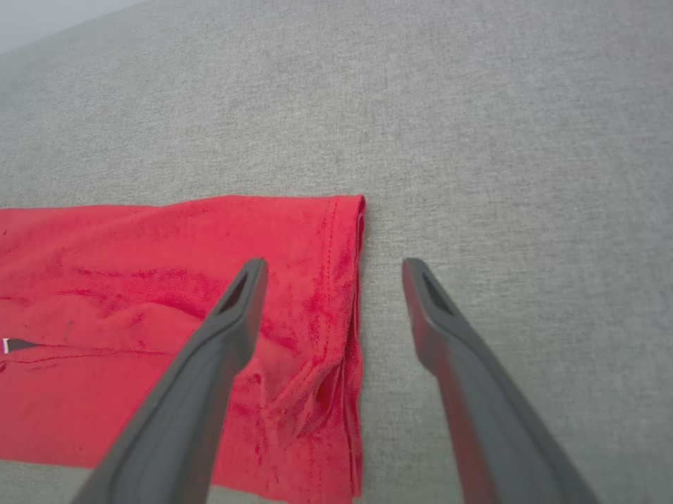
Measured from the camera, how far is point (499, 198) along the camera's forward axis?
17.0cm

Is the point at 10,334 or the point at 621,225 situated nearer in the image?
the point at 621,225

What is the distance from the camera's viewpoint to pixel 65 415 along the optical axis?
17.6cm

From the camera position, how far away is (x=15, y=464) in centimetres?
18.4

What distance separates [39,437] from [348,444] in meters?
0.171

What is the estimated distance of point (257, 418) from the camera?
152 mm

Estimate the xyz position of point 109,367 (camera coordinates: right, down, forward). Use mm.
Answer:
(-121, 62, 178)

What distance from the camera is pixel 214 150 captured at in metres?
0.221

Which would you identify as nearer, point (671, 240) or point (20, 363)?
point (671, 240)

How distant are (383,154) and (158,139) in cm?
16.2

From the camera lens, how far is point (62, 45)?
37.0 centimetres

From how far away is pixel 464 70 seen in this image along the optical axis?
20.6cm

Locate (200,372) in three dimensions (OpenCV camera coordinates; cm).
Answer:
(-2.8, 2.5, 6.9)

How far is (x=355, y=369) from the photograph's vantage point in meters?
0.156

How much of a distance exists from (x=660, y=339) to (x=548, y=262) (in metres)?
0.052

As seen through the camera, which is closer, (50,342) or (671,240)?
(671,240)

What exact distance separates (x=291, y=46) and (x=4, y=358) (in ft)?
0.925

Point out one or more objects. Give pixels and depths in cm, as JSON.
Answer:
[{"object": "stitched hem", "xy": [357, 293], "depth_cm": 16.7}]
